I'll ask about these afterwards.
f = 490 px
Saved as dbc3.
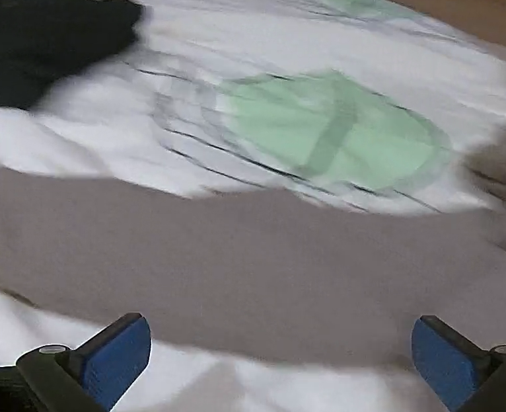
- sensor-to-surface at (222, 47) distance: 57.0 cm
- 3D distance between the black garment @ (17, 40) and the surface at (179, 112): 17.3 cm
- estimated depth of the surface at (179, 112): 42.1 cm
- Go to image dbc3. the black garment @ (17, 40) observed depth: 40.1 cm
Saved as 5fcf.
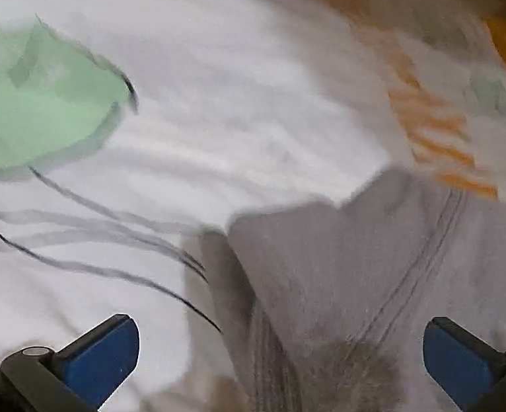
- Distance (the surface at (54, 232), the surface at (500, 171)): 44.6 cm
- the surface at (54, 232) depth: 24.3 cm
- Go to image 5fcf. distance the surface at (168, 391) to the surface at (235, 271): 8.2 cm
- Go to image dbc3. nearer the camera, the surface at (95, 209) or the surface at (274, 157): The surface at (95, 209)
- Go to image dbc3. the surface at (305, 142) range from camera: 41.8 cm
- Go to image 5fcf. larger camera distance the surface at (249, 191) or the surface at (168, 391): The surface at (249, 191)
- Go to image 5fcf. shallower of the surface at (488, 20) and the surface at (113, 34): The surface at (113, 34)
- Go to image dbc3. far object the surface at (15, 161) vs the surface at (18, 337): The surface at (15, 161)
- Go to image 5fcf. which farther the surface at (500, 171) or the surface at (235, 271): The surface at (500, 171)
